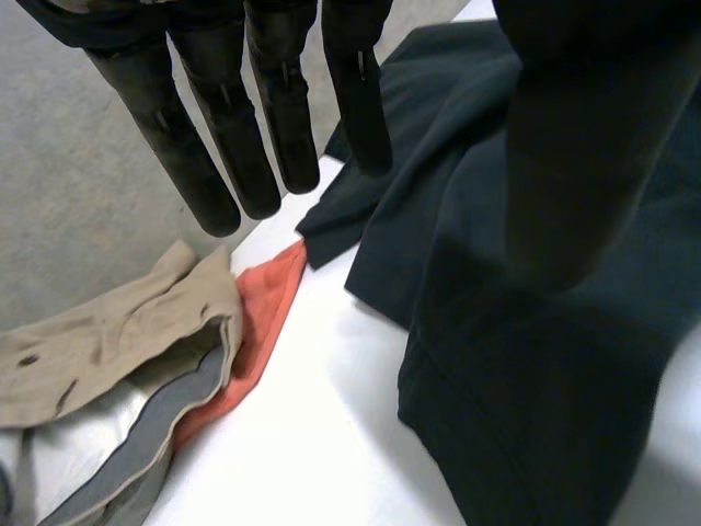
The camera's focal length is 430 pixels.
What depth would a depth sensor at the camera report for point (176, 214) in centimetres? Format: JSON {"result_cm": 65.2}
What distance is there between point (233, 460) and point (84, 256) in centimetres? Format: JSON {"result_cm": 45.9}
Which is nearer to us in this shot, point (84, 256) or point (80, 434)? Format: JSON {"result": "point (80, 434)"}
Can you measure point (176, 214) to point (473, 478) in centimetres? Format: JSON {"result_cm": 59.0}
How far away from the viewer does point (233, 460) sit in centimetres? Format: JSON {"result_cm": 30.0}
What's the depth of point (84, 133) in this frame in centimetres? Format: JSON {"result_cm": 57.8}
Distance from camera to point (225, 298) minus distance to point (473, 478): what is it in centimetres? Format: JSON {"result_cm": 21.5}
